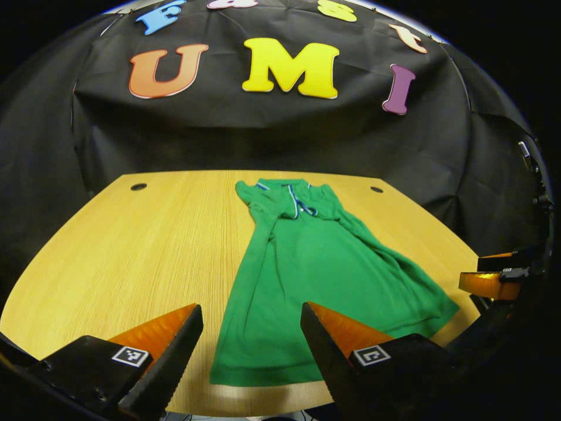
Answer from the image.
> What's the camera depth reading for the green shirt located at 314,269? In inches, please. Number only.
10.7
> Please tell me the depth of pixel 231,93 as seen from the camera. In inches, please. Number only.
19.0
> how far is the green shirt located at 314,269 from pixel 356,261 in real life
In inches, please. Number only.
3.2
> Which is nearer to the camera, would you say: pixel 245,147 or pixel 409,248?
pixel 409,248
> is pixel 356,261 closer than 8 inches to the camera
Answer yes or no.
No.
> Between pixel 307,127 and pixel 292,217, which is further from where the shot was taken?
pixel 307,127
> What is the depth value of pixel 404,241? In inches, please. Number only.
14.1
